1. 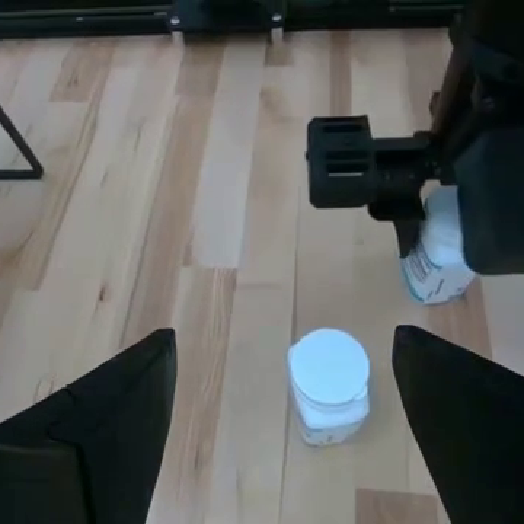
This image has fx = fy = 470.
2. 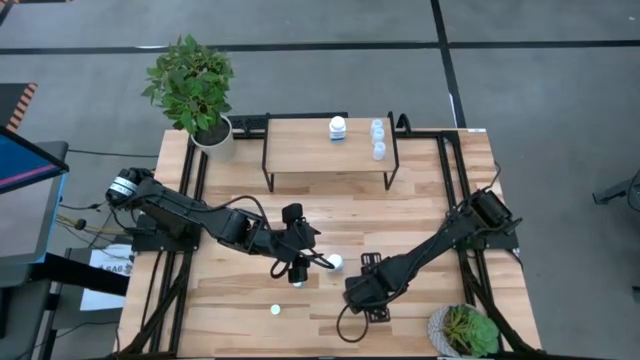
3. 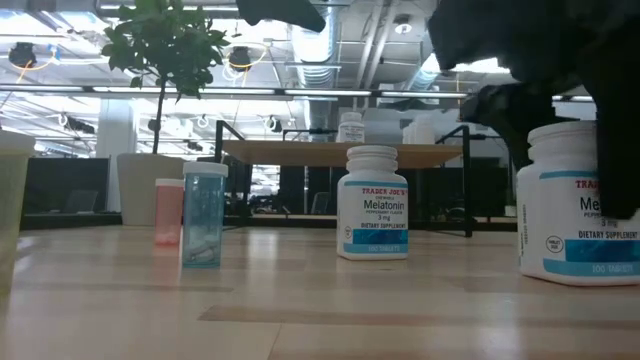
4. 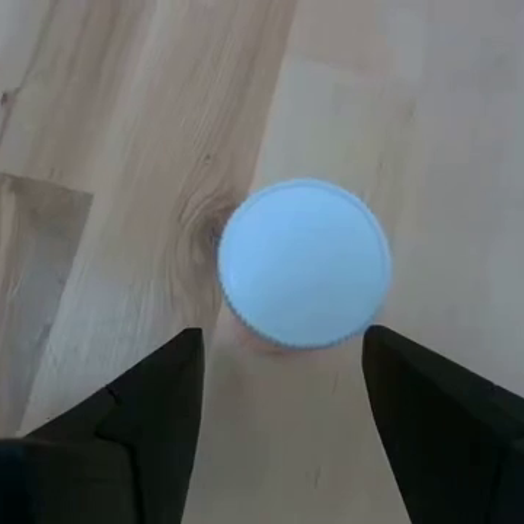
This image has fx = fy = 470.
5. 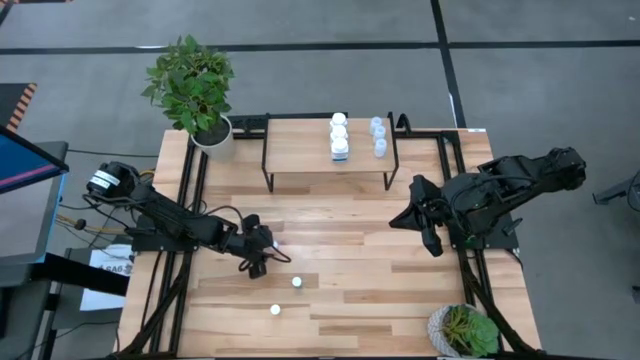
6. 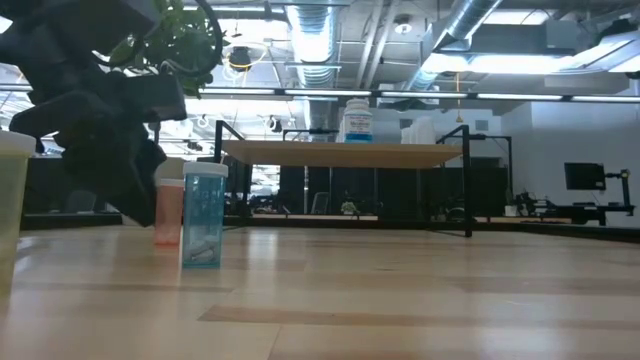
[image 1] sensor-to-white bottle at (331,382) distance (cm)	23.2
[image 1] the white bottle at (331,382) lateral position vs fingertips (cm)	right 3.4
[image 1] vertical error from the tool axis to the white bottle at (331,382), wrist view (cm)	down 7.7
